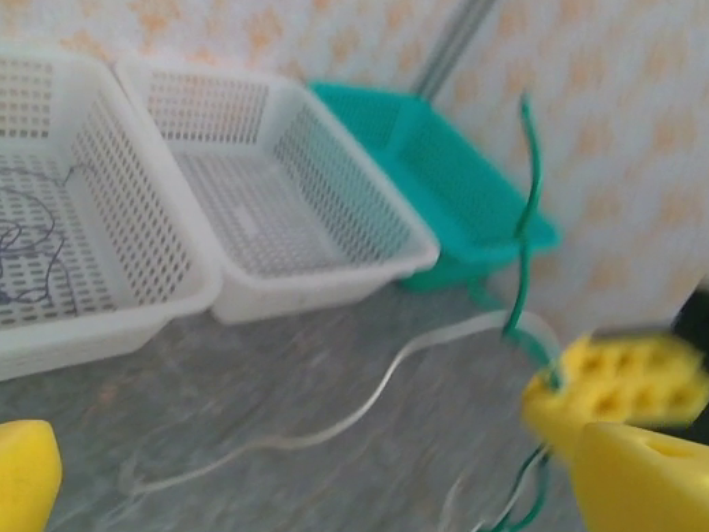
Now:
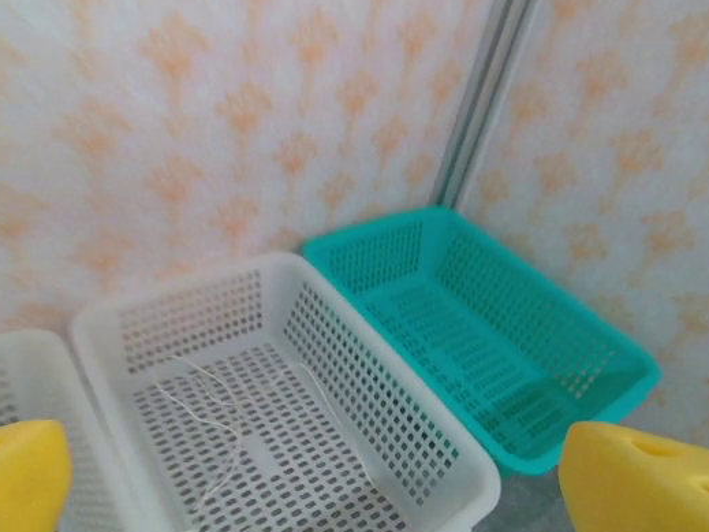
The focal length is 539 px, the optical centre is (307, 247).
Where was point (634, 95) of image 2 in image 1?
[596, 20]
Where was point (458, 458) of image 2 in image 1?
[408, 238]
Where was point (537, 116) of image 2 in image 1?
[517, 30]
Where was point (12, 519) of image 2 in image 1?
on the gripper
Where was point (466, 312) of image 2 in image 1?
[419, 187]
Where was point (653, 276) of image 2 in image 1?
[574, 172]
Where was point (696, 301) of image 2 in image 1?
[599, 193]
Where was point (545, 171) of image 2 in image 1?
[512, 78]
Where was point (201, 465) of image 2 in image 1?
hidden
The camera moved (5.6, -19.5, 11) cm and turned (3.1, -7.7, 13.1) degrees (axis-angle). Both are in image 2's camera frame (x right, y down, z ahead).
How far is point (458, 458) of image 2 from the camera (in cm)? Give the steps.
Match in image 1: (408, 238)
Lens distortion: small
Without the rotation = (408, 238) rotated by (-3.1, 7.7, -13.1) degrees = (483, 235)
Parallax in y = 235 - 458 = -223 px
Pixels from centre = 235 - 247 = -12 px
Depth = (focal length * move down - pixels from centre * move ahead) / parallax = (539 * (-19.5) - (-12) * 11) / (-223) = (-10510.5 - (-132)) / (-223) = -10378.5 / (-223) = 46.5 cm
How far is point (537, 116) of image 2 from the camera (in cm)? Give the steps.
Match in image 1: (517, 30)
Lens distortion: small
Without the rotation = (517, 30) rotated by (-3.1, 7.7, -13.1) degrees = (544, 0)
Parallax in y = 0 - 116 = -116 px
Pixels from centre = 0 - 247 = -247 px
Depth = (focal length * move down - pixels from centre * move ahead) / parallax = (539 * (-19.5) - (-247) * 11) / (-116) = (-10510.5 - (-2717)) / (-116) = -7793.5 / (-116) = 67.2 cm
